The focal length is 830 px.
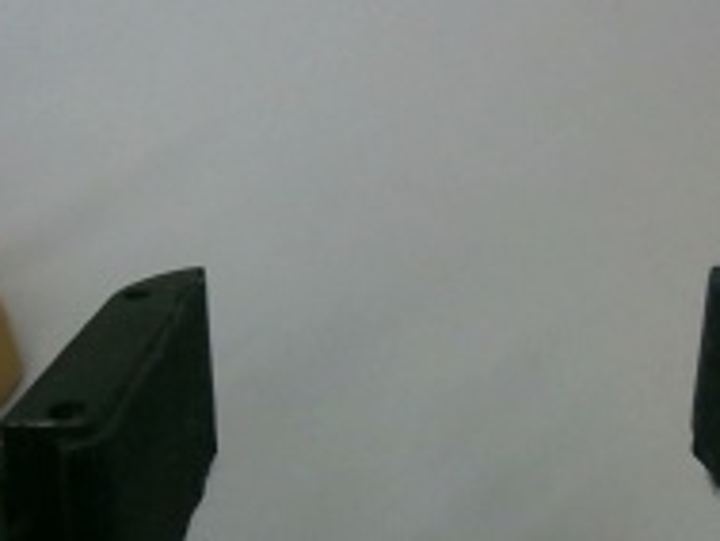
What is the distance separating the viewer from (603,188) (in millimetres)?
228

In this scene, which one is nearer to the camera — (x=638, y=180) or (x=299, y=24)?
(x=638, y=180)

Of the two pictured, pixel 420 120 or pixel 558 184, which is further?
pixel 420 120

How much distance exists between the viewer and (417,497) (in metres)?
0.173

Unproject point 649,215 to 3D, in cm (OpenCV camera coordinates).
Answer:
(7.8, -1.5, 22.0)

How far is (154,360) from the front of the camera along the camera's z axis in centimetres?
8.3

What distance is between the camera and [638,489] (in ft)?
0.556

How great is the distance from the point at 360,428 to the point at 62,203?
0.381 feet

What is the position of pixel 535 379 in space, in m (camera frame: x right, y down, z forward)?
(0.041, 0.025, 0.190)

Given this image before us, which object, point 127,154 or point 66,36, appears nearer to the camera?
point 127,154

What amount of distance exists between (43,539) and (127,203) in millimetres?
176

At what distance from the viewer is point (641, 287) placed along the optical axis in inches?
8.05

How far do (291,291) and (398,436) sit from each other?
0.166 feet

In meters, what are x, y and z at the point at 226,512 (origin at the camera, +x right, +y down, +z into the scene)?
(-0.028, 0.051, 0.174)

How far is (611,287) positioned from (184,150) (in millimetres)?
132

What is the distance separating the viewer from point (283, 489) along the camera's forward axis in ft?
0.579

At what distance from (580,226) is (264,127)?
0.101 metres

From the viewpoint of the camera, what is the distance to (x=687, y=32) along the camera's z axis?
0.274 metres

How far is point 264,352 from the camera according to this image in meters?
0.200

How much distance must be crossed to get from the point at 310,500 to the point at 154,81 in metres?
0.162

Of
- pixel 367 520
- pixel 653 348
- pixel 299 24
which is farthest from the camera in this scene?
pixel 299 24

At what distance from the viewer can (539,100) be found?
25.6cm

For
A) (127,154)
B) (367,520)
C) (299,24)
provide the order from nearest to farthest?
(367,520) < (127,154) < (299,24)
